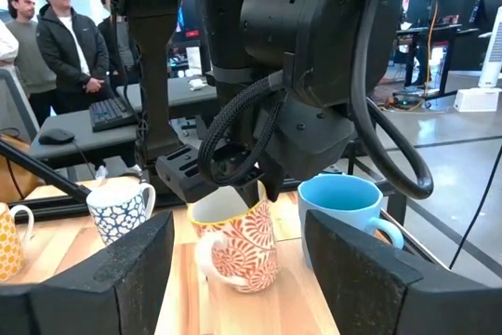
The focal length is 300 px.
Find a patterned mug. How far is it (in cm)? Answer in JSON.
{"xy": [236, 247], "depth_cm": 30.3}
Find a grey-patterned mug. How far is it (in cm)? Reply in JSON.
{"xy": [120, 210], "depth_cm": 44.3}
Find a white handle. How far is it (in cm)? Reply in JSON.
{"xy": [145, 185], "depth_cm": 49.5}
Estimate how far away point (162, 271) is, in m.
0.09
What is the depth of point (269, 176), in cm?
31.2
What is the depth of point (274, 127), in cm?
22.4
